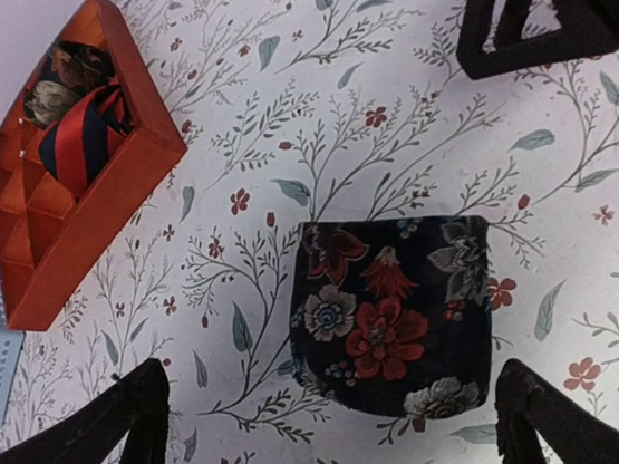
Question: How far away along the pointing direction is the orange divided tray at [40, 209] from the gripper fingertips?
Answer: 8.3 in

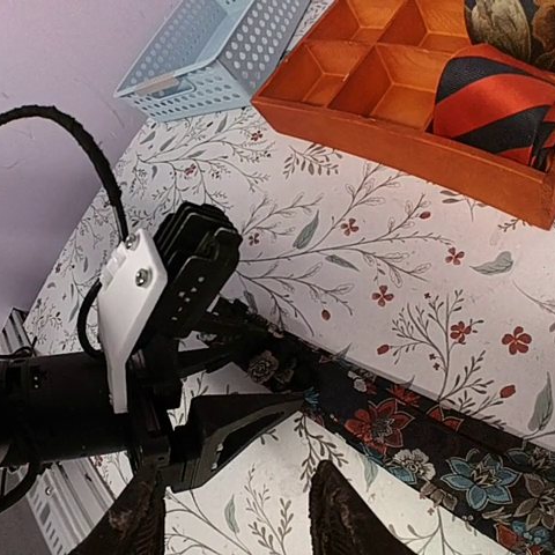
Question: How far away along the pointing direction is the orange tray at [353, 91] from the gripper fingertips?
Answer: 10.2 in

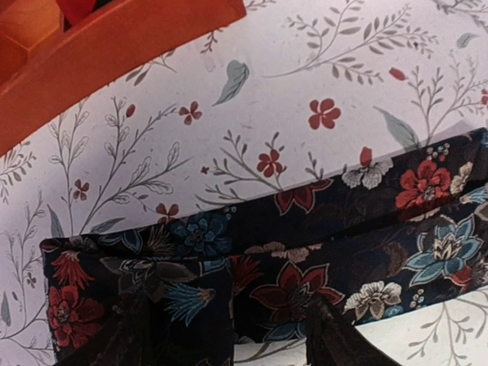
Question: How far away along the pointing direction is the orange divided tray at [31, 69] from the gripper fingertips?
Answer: 2.6 in

